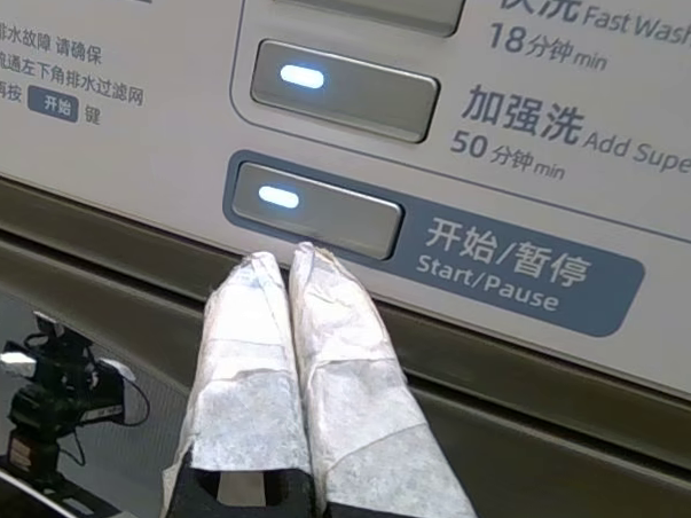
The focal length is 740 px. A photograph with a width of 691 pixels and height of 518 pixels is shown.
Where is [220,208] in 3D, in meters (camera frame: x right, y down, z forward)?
(-0.024, -0.010, 0.137)

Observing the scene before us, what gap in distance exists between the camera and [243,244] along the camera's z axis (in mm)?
139

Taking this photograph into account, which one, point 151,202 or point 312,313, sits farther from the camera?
point 151,202

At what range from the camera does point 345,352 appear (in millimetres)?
101

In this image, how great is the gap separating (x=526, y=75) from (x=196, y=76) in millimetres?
54

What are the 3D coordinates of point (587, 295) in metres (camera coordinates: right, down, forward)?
(0.038, 0.006, 0.128)

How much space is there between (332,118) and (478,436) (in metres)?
0.062

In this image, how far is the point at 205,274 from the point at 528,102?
2.54 inches

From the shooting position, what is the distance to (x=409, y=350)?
13.9 centimetres

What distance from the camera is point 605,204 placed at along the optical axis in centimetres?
12.3

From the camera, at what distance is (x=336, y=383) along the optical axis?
9.6 centimetres

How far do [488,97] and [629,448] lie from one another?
63 mm

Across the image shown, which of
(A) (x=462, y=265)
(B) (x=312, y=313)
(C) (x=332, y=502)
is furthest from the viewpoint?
(A) (x=462, y=265)

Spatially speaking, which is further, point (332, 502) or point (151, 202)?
point (151, 202)

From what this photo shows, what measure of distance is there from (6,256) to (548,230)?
110 millimetres

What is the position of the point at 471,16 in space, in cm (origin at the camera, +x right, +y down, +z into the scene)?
(1.8, -3.6, 11.8)

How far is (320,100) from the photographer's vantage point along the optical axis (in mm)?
127

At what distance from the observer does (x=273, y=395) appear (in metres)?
0.093

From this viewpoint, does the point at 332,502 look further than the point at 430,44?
No

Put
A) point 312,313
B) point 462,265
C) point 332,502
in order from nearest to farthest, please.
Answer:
point 332,502 → point 312,313 → point 462,265

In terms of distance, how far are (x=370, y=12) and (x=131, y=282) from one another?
7.1cm

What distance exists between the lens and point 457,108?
0.123 m

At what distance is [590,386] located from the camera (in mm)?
132
